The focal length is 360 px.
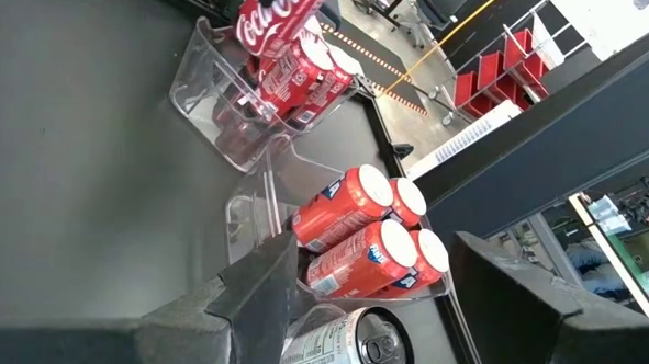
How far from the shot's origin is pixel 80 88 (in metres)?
0.373

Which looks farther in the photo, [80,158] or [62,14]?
[62,14]

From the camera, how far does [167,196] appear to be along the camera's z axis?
37.2cm

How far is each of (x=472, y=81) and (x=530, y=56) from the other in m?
0.739

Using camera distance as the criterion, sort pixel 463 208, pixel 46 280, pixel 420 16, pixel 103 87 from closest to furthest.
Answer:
1. pixel 46 280
2. pixel 103 87
3. pixel 463 208
4. pixel 420 16

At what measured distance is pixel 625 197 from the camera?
2.878 m

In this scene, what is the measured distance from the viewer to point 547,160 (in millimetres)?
1319

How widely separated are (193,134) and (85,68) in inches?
4.98

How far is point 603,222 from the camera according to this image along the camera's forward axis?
108.01 inches

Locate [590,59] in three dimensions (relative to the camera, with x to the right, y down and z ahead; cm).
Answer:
(212.3, -97.9, 273.2)

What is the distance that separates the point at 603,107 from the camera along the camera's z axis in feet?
3.723

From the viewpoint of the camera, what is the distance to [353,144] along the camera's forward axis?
70.2 centimetres

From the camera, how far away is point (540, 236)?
280.8 centimetres

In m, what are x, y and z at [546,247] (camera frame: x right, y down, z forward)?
(1.776, 0.522, 2.750)

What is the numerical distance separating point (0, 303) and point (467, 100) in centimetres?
424.1

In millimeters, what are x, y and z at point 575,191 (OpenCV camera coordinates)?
(1030, 38, 1402)

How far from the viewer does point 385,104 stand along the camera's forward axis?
3230 millimetres

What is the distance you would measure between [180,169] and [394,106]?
3152mm

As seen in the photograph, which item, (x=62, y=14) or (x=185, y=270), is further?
(x=62, y=14)

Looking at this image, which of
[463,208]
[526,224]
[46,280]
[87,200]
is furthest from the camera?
[526,224]

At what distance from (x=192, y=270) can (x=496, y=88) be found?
4.071 meters

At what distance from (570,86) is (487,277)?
1.611m

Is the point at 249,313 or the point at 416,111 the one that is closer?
the point at 249,313
